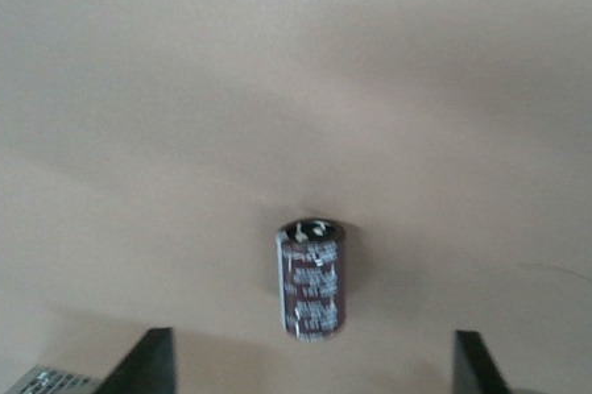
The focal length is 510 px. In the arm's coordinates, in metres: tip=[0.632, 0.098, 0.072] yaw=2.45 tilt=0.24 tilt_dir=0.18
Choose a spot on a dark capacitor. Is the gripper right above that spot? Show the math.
Dark capacitor: pixel (311, 278)
Spot straight below the gripper: (345, 269)
Offset right in the picture: about -0.013 m
Offset up in the picture: about 0.000 m
Picture right, in the arm's axes = (cos(yaw), sin(yaw)) = (cos(2.45), sin(2.45)) = (-0.770, 0.638)
Picture up, in the arm's axes = (-sin(yaw), cos(yaw)) = (-0.638, -0.770)
Move = offset right * picture right + offset up * picture up = -0.013 * (-0.770, 0.638) + 0.000 * (-0.638, -0.770) = (0.010, -0.008) m
New position = tip + move = (0.632, 0.098) + (0.010, -0.008) = (0.642, 0.090) m
Length of the move = sqrt(0.010^2 + (-0.008)^2) = 0.013 m
Lined up (within 0.02 m)? 0.013 < 0.02, so yes
